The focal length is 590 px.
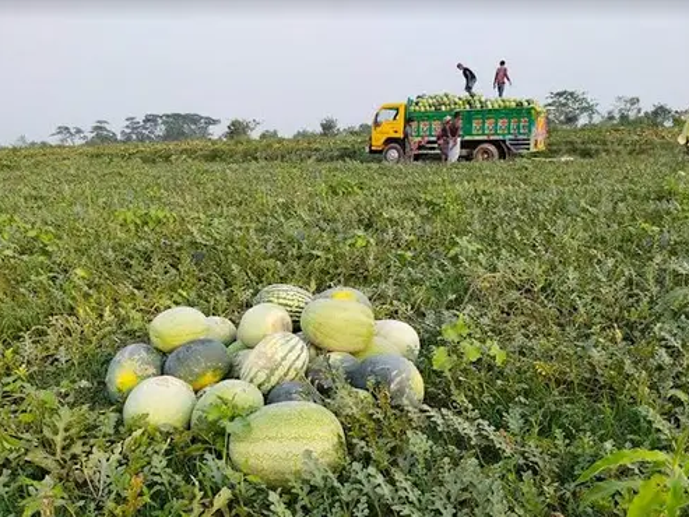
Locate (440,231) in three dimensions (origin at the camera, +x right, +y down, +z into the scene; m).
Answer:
(0.82, -0.23, 4.93)

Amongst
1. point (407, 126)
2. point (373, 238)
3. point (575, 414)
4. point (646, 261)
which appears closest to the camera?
point (575, 414)

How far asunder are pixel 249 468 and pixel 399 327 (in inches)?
44.1

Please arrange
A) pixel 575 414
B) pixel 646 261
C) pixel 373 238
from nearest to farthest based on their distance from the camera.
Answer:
pixel 575 414, pixel 646 261, pixel 373 238

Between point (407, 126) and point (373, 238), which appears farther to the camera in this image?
point (407, 126)

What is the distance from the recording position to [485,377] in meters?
2.53

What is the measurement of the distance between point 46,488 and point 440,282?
2522 mm

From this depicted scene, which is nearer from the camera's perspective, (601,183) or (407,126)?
(601,183)

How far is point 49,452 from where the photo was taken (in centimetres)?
220

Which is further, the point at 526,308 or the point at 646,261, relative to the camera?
the point at 646,261

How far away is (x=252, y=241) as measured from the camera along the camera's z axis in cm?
453

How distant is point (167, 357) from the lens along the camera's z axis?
2.82 meters

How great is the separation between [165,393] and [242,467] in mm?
510

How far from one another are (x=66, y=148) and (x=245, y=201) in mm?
36937

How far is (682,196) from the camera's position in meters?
5.83

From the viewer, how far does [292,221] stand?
5.24 meters

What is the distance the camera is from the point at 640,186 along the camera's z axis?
22.5 feet

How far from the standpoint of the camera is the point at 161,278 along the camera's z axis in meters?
4.01

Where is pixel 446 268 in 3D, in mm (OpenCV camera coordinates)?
(709, 73, 4039)

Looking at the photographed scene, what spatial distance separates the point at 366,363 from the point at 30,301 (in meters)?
2.45

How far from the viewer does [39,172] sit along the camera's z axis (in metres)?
15.8

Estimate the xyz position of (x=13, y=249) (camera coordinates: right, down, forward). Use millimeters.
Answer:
(-2711, -74, 4881)

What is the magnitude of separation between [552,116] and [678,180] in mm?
43694
